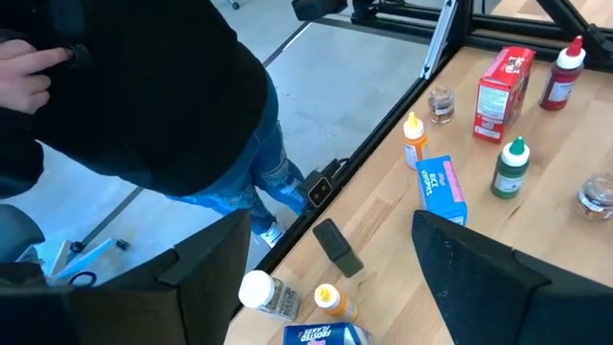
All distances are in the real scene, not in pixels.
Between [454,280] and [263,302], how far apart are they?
33.2 cm

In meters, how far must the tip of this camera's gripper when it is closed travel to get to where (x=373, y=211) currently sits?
0.408

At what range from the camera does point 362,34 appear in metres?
2.184

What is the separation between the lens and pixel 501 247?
0.247 feet

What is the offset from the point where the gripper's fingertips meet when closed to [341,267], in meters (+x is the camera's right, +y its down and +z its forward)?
(0.039, 0.113, 0.314)

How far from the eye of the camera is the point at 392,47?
1985mm

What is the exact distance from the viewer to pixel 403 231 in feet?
1.530

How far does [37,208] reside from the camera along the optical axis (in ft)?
7.952

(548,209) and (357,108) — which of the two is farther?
(357,108)

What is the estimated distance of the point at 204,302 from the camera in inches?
2.75

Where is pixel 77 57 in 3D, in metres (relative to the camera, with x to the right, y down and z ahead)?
(-0.310, -0.153, 0.419)

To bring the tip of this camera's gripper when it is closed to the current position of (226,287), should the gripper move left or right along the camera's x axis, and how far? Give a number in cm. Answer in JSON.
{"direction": "left", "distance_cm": 3.2}

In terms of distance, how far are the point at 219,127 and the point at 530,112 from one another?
0.555m

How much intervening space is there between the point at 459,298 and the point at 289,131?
185.3cm

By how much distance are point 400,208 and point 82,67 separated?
505 mm

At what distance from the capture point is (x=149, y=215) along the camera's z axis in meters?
1.910

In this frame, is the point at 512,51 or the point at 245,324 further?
the point at 245,324

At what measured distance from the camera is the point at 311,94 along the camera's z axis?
2.025 meters

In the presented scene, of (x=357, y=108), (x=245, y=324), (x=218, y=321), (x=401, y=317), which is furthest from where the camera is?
(x=357, y=108)

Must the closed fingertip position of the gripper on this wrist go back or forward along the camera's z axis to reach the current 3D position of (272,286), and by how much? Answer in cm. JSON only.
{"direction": "forward", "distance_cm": 27.6}

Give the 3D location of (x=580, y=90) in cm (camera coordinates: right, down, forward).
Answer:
(43.4, -12.6, 48.5)

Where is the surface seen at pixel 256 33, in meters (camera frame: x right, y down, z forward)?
(-0.431, -1.219, 2.744)

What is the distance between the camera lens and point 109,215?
2.054m

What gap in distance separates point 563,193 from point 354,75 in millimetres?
1684

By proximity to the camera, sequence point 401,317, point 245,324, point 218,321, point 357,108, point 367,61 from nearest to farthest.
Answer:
point 218,321 < point 401,317 < point 245,324 < point 357,108 < point 367,61

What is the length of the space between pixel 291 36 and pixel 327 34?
0.327 metres

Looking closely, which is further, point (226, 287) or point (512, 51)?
point (512, 51)
